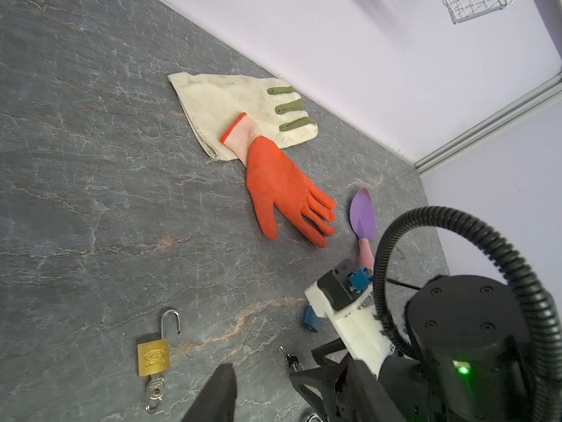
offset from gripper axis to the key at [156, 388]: 0.111 meters to the left, 0.128 meters down
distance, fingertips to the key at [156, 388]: 0.189 meters
